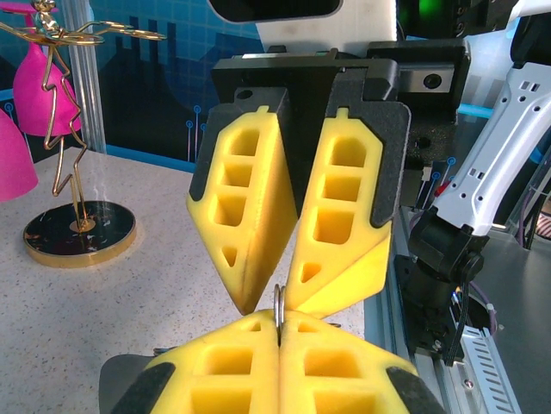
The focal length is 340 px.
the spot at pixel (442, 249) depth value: 42.1 cm.
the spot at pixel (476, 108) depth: 61.5 cm.
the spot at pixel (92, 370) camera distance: 34.9 cm.
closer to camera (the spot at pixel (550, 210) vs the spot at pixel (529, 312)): The spot at pixel (529, 312).
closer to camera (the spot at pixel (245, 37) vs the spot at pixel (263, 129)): The spot at pixel (263, 129).
